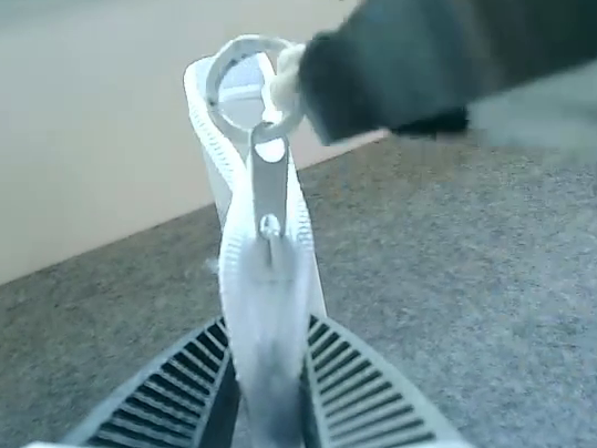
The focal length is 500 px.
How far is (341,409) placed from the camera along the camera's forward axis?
9.3cm

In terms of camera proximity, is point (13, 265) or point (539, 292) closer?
point (539, 292)

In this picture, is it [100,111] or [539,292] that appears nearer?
[539,292]

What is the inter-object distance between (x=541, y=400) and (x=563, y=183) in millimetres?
233

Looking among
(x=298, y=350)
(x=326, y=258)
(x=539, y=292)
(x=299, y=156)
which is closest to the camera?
(x=298, y=350)

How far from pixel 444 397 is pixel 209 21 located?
0.344 metres

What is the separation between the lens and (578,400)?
0.934ft

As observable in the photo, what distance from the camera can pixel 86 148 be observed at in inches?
17.12

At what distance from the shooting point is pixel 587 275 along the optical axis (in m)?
0.361

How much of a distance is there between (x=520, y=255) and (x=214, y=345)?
329mm

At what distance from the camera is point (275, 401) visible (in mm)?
115

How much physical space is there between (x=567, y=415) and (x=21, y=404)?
343 millimetres

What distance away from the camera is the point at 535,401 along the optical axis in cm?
28.8

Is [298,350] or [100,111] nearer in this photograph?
[298,350]

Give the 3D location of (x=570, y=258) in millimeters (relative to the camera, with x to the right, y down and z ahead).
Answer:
(199, 26, 376)

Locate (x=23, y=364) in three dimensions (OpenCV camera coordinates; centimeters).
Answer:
(-20.6, 10.5, 36.5)

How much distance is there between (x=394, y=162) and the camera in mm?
525

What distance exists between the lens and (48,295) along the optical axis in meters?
0.426

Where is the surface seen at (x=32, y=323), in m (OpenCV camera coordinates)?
(-0.217, 0.081, 0.400)

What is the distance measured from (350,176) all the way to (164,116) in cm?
19.2

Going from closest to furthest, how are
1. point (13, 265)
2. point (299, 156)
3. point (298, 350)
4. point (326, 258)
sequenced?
point (298, 350) → point (326, 258) → point (13, 265) → point (299, 156)

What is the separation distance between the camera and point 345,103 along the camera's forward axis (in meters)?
0.093

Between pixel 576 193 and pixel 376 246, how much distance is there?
17.8 centimetres
